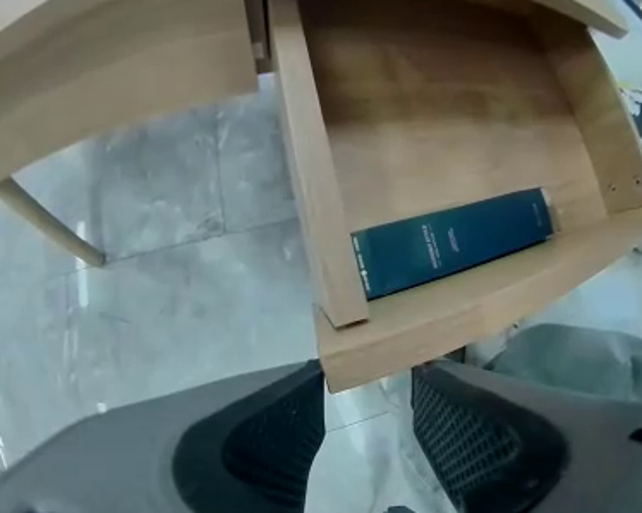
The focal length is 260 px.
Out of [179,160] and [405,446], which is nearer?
[405,446]

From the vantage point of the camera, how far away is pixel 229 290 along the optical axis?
0.476 meters

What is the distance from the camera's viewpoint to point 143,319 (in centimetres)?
46.0

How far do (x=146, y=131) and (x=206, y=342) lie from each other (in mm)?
512

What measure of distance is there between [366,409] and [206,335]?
0.316 meters

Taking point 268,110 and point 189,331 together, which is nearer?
point 189,331

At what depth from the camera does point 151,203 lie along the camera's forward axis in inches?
20.11

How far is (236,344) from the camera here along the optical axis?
458mm

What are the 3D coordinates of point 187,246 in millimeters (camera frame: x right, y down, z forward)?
(-260, -17, 492)

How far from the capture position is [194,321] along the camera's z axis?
463 millimetres

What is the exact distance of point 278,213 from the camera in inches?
20.06

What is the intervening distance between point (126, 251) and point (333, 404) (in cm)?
50.1

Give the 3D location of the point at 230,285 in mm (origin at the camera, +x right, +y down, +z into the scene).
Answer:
(-166, 55, 478)

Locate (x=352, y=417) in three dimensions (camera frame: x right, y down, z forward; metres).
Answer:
(0.050, 0.296, 0.438)

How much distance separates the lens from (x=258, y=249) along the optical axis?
0.493 meters

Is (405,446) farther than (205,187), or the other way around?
(205,187)

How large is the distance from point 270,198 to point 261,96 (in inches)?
11.27

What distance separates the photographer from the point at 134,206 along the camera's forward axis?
20.01 inches

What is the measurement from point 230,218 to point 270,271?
13.4 cm

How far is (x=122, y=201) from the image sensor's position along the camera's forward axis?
1.675 ft

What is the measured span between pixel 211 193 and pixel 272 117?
0.227 m
